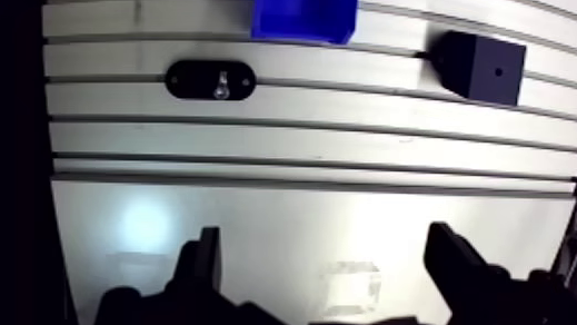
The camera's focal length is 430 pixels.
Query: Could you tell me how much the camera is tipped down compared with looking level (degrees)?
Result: 70
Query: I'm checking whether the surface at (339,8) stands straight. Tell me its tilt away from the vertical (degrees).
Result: 11
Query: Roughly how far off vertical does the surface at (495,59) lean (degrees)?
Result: 87
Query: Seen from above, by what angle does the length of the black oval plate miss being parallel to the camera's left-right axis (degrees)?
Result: 3
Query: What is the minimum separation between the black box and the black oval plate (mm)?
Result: 217
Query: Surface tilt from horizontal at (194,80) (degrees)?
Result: 18
